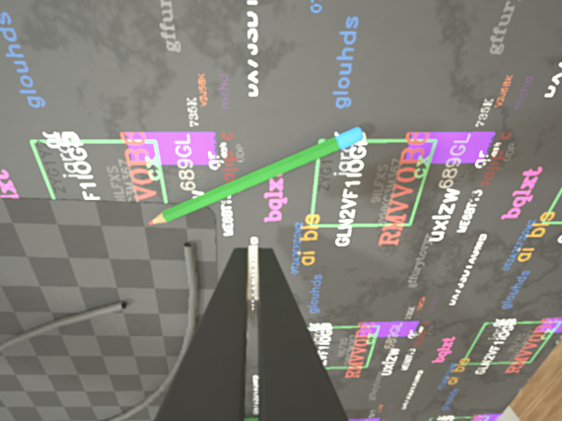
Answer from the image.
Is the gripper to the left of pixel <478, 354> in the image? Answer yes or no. yes
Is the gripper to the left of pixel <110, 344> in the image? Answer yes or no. no
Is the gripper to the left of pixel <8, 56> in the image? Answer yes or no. no
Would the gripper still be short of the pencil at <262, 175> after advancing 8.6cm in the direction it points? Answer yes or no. no
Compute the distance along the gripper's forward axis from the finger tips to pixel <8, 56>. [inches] Estimated 1.8in.
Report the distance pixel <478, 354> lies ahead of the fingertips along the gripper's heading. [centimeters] 4.4cm more.
